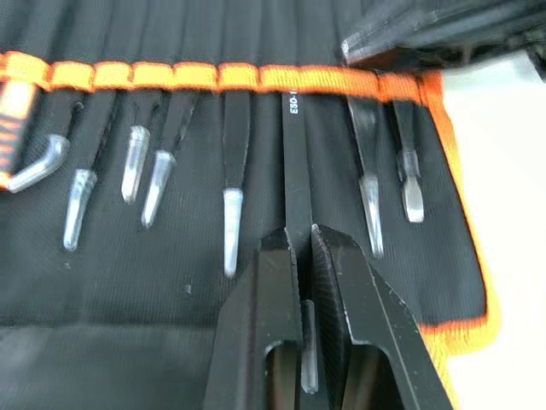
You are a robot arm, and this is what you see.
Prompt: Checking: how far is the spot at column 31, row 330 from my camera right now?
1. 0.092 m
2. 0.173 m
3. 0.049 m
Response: 1

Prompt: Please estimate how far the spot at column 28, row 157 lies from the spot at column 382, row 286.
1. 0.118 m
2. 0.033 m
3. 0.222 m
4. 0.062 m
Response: 1

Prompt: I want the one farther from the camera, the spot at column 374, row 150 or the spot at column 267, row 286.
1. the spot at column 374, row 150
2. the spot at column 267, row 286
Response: 1

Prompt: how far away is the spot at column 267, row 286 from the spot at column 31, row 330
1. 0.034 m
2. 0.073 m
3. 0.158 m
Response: 2

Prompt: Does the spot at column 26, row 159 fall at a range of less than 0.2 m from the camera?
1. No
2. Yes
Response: 2

